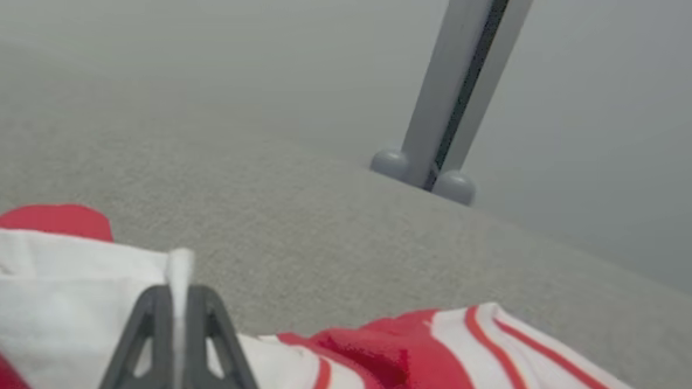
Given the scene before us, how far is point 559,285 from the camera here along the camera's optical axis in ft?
1.009

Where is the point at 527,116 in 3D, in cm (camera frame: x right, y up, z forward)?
(16.0, 6.9, 59.7)

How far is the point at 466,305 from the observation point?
26.9cm

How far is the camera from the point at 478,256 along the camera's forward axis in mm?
311

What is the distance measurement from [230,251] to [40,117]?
7.13 inches

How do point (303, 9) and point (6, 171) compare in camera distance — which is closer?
point (6, 171)

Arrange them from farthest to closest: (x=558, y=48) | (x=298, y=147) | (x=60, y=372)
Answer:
(x=558, y=48), (x=298, y=147), (x=60, y=372)

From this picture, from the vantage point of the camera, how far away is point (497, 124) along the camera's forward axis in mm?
611

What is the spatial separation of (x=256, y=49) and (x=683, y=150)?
0.411 m

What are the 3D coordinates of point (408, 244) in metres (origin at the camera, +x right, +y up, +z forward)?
(0.030, -0.026, 0.303)

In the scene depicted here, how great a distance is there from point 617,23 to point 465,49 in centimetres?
11.8

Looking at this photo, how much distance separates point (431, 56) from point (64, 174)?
410 mm

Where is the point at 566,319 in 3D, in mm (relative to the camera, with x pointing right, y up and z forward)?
(95, -56, 279)

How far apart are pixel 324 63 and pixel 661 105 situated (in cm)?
30.0

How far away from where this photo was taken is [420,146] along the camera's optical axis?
0.654 meters

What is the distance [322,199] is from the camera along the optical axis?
32.6 cm

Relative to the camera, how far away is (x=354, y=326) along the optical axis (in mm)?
236

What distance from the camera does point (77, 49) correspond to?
769 millimetres

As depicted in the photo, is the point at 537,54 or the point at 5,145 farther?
the point at 537,54

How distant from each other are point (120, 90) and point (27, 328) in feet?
1.076

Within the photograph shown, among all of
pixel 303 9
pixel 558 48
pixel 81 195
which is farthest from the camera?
pixel 303 9

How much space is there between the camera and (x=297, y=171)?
1.160 ft
